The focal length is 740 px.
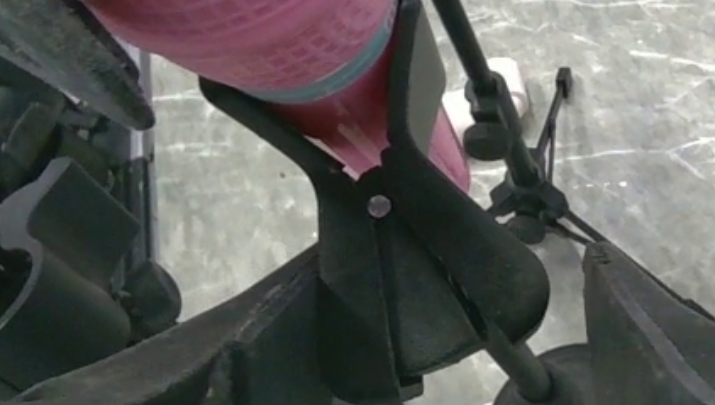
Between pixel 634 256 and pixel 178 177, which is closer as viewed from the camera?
pixel 634 256

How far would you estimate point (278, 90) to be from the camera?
0.394 feet

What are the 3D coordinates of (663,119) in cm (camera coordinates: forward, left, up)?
(44.9, -19.8, 5.4)

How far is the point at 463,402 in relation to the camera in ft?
1.391

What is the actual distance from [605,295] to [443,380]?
1.077 feet

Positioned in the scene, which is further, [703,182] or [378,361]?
[703,182]

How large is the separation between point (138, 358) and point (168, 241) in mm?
481

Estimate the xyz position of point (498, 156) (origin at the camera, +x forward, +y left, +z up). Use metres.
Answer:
(0.322, -0.063, 0.020)

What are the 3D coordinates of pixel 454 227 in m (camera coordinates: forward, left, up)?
(0.138, -0.019, -0.005)

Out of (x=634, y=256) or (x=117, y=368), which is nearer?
(x=117, y=368)

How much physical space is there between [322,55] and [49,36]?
1.60 inches

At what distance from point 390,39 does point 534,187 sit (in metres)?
0.268

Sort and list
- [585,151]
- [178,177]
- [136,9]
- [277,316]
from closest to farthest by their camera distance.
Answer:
[136,9]
[277,316]
[585,151]
[178,177]

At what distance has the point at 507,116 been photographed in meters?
0.325

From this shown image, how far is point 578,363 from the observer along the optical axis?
39.0cm

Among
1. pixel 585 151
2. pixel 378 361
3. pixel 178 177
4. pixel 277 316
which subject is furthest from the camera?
pixel 178 177

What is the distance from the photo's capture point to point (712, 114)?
43.7cm

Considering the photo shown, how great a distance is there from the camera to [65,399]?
79 millimetres

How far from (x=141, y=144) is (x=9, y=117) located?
5.21 inches

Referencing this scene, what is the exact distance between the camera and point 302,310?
0.407 feet

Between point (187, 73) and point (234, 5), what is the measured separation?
0.572 m

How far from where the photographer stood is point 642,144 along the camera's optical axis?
447mm

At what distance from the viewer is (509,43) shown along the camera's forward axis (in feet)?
1.724
